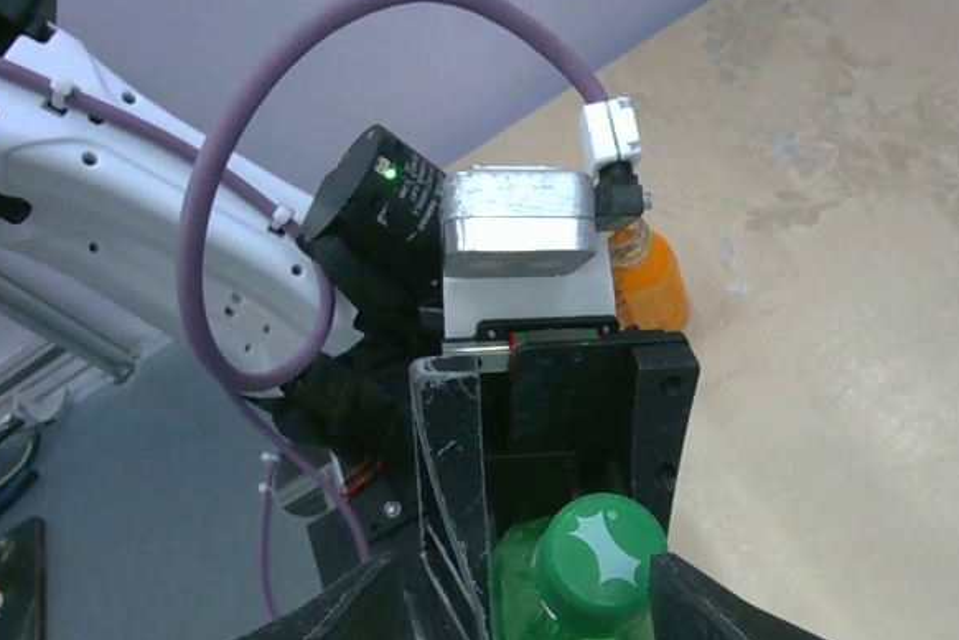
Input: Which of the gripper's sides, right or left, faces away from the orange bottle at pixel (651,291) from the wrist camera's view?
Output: left
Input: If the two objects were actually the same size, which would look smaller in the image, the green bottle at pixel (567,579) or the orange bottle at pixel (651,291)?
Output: the orange bottle
